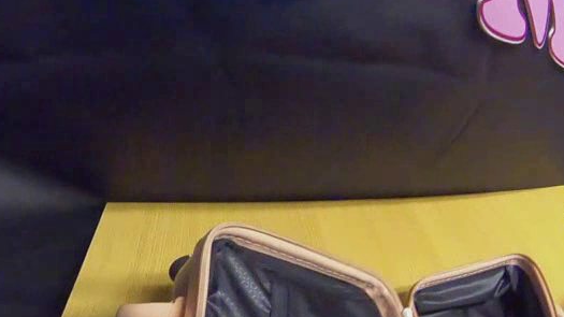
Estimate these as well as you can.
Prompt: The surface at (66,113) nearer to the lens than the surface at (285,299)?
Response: no

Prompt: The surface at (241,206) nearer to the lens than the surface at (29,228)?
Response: no

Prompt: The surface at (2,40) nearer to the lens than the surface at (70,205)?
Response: yes

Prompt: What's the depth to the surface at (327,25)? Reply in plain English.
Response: The depth is 11.5in.

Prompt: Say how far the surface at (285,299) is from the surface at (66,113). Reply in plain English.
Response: 11.1in or so.

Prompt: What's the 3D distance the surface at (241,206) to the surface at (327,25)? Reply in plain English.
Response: Best guess: 12.4in.

